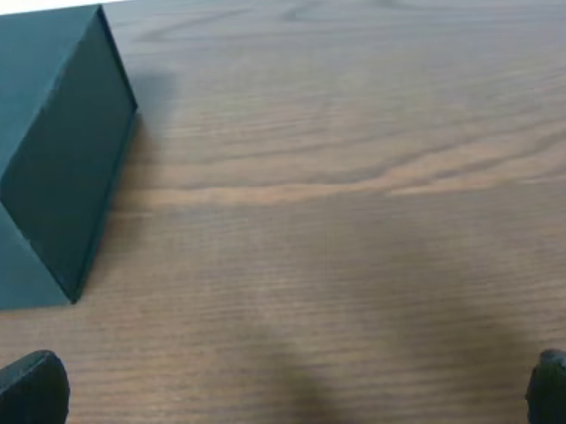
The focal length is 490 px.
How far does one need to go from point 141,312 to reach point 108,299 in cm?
2.1

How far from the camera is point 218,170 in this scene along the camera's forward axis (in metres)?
0.314

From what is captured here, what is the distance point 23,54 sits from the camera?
0.919ft

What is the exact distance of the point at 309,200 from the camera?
28.5 centimetres

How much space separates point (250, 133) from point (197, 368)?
17.3 cm

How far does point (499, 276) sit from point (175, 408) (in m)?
0.163

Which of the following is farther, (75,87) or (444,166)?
(444,166)

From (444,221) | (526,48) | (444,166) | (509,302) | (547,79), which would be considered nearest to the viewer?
(509,302)

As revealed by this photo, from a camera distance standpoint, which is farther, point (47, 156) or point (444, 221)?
point (444, 221)

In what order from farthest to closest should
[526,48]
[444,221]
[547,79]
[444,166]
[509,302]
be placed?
[526,48]
[547,79]
[444,166]
[444,221]
[509,302]

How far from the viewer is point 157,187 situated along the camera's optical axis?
1.012 feet

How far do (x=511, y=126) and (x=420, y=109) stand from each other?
0.060 metres

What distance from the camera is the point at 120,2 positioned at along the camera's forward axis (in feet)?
1.779

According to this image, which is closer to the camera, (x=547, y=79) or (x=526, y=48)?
(x=547, y=79)

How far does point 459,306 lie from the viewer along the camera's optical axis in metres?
0.226

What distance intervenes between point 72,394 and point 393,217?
182mm

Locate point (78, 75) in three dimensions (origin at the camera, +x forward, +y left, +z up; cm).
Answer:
(27.6, 11.6, 7.8)

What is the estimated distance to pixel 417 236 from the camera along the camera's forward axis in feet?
0.847

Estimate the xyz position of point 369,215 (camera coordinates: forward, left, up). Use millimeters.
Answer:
(272, -49, -2)

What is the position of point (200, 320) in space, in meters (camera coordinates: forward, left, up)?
(0.236, 0.040, -0.053)

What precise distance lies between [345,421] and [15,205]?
0.166 metres

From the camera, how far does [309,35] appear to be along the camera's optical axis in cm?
43.3

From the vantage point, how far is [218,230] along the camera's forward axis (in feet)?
0.906
